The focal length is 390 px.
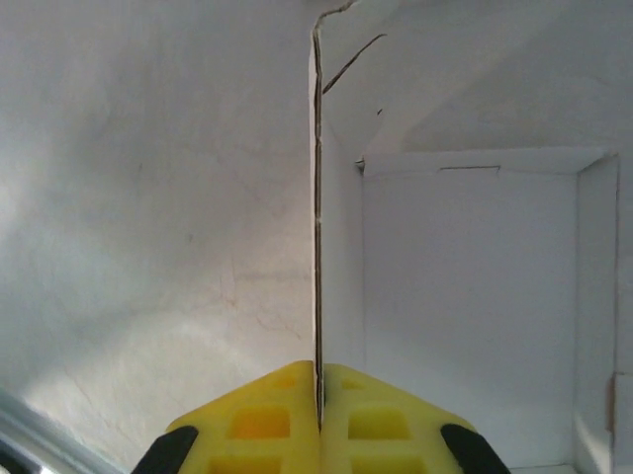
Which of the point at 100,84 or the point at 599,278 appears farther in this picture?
the point at 100,84

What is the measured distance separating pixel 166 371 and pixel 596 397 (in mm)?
282

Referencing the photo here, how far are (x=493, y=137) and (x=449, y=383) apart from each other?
0.519ft

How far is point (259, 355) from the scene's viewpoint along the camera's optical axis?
0.266 m

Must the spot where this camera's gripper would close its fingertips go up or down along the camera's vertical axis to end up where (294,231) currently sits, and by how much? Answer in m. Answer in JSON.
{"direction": "up", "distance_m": 0.040}

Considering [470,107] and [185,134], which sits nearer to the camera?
[470,107]

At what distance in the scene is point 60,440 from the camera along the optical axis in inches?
11.44

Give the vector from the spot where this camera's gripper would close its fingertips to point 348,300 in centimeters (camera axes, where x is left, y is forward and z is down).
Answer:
(-2.1, 14.1, 0.2)

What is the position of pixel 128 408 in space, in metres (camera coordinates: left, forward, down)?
(0.134, 0.281, 0.124)

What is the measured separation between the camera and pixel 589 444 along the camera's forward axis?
9.37 inches

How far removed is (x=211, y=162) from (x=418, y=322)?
0.572 ft

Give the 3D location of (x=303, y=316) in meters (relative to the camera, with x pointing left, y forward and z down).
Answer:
(0.006, 0.260, 0.052)

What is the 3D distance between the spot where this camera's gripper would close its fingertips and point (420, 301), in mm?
171

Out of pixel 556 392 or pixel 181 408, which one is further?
pixel 181 408

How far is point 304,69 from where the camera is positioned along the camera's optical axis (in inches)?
9.97

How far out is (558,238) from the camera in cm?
23.6

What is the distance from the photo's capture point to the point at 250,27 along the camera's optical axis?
10.10 inches

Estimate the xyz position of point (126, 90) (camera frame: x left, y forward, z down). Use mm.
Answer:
(130, 271, -104)

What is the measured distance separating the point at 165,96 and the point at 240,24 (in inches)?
2.78

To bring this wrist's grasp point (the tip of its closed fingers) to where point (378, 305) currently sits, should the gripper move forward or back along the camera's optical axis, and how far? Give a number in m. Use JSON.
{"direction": "forward", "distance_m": 0.160}

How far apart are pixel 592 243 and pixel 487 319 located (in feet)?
0.255

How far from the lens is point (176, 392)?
0.904 ft

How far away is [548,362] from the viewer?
0.240 metres

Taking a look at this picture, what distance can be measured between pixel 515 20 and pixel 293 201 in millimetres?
176

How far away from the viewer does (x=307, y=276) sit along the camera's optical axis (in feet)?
0.850
